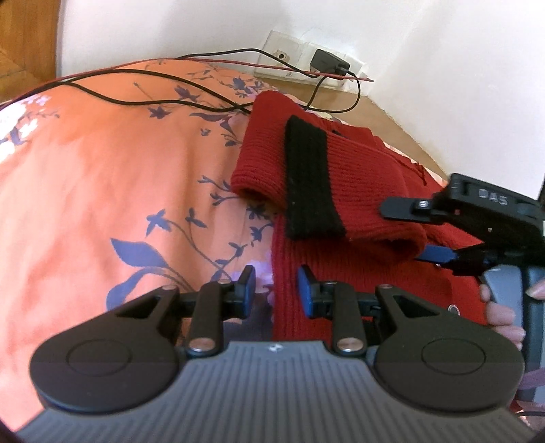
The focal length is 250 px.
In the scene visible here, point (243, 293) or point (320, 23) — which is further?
point (320, 23)

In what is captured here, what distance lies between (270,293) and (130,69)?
1.025 feet

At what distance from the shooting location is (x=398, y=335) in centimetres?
6.0

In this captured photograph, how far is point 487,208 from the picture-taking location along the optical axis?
117 mm

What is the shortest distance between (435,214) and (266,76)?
41.1 cm

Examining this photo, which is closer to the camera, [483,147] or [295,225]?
[295,225]

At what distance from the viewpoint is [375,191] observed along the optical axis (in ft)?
0.679

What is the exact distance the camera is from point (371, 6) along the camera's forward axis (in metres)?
0.399

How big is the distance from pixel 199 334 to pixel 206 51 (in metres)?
0.406

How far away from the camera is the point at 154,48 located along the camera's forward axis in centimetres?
27.9

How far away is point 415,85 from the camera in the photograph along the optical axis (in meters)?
0.568

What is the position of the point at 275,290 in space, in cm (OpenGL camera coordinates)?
(-0.2, -5.4, -16.8)

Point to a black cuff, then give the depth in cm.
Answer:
(307, 180), 19.2 cm

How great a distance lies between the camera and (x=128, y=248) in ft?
0.474

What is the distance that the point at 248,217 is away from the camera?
208 mm

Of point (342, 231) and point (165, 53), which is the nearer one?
point (342, 231)

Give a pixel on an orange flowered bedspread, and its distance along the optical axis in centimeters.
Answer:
[119, 177], 17.4 centimeters

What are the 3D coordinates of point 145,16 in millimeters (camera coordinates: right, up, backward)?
(-176, 262, -229)

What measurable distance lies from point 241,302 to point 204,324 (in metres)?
0.028

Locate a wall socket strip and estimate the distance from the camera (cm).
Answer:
[307, 64], 46.4 cm

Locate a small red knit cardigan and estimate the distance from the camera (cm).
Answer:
[363, 272], 20.1 cm
